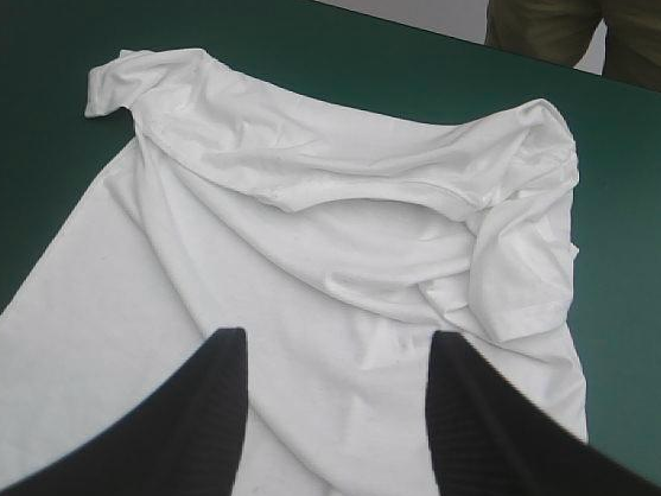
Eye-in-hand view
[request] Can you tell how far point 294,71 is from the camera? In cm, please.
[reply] 65
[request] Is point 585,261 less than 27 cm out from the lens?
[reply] no
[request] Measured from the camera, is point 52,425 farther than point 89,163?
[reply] no
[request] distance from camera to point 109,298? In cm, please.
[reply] 53
